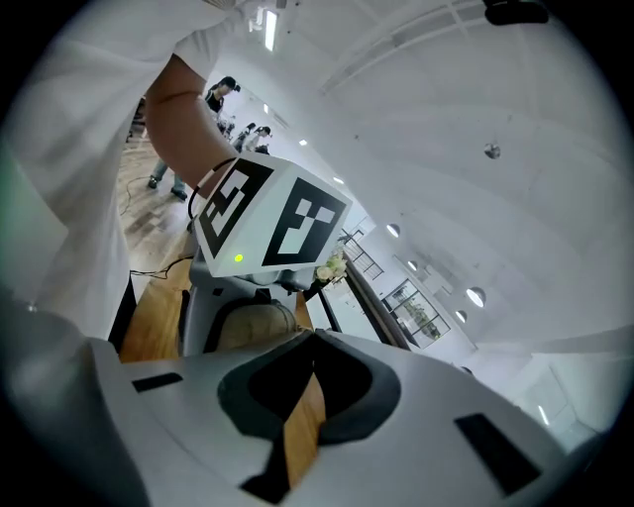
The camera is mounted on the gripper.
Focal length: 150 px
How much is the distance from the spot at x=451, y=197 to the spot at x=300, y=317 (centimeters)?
390.3 centimeters
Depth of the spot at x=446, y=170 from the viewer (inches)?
85.5 inches
